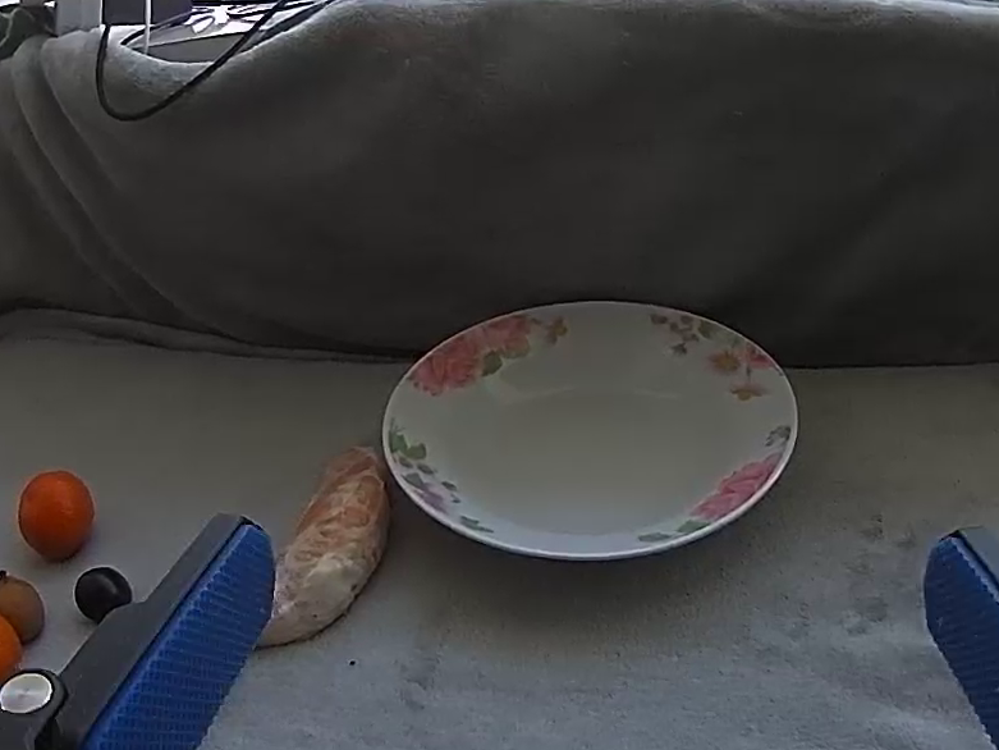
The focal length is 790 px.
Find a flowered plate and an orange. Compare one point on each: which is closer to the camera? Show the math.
Flowered plate: pixel (563, 428), depth ≈ 36.5 cm
Orange: pixel (59, 510), depth ≈ 28.1 cm
Comparison: 28.1 < 36.5
Closer to the camera: orange
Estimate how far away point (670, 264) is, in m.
0.395
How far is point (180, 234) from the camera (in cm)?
40.3
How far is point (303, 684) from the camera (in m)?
0.243
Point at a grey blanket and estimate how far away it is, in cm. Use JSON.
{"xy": [869, 179], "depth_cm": 35.7}
